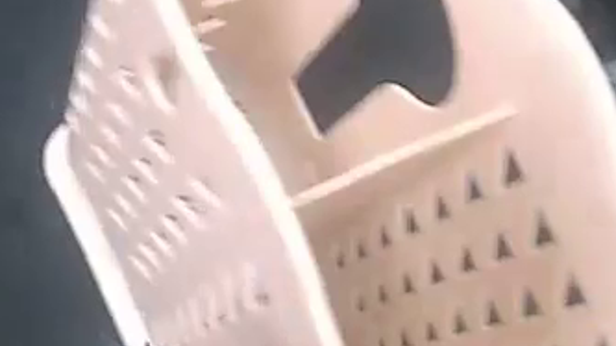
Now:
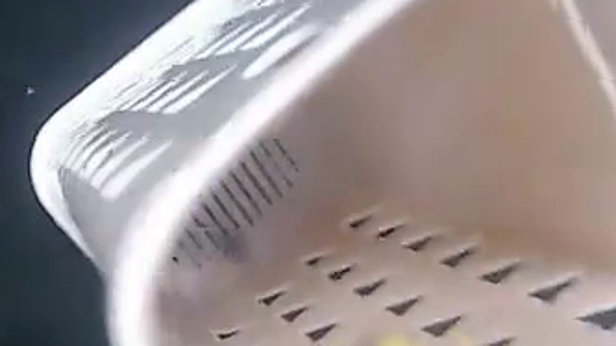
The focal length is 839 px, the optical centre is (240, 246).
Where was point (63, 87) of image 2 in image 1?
out of view
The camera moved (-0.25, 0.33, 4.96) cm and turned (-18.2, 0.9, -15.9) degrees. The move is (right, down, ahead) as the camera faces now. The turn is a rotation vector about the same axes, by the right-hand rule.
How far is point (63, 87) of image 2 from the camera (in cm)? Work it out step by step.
Match in image 1: out of view, so can't triangulate
Estimated depth ≈ 23.8 cm
